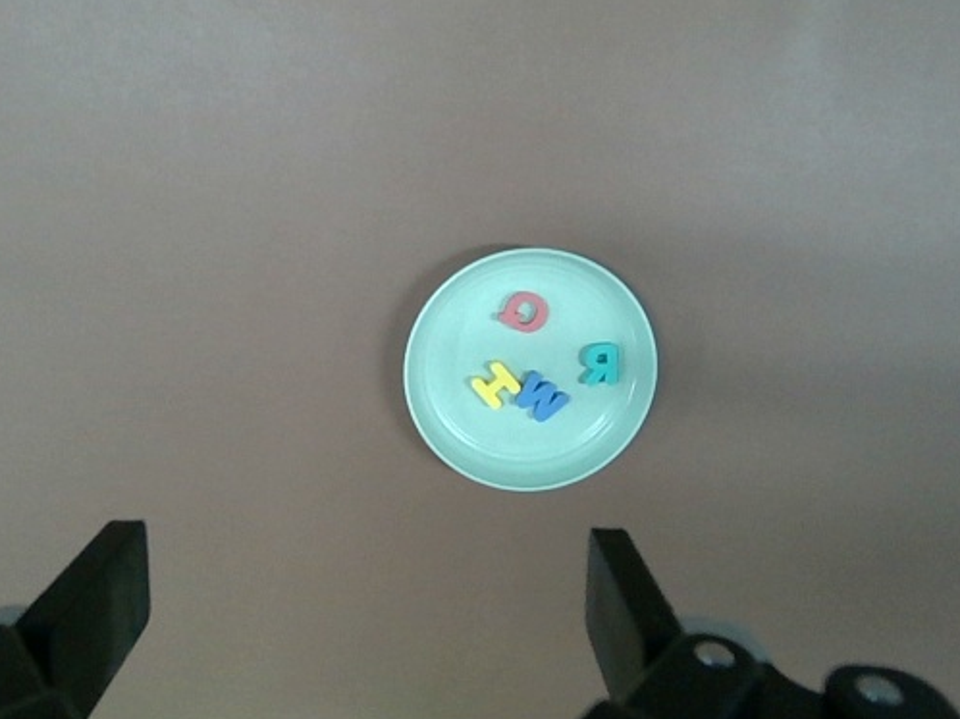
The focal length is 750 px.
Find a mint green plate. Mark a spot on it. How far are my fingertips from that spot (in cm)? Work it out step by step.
Where the fingertips would meet: pixel (369, 564), depth: about 16.4 cm
Mint green plate: pixel (502, 448), depth: about 61.9 cm
Forward = object depth - fingertip depth = 61.9 - 16.4 = 45.5 cm
Right of the fingertips: about 8.1 cm
Down from the fingertips: about 7.5 cm
Distance = sqrt(forward^2 + right^2 + down^2) = sqrt(45.5^2 + 8.1^2 + 7.5^2) = 46.8 cm
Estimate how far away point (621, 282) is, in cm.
57.4
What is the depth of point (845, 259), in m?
0.598
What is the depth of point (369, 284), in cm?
59.9
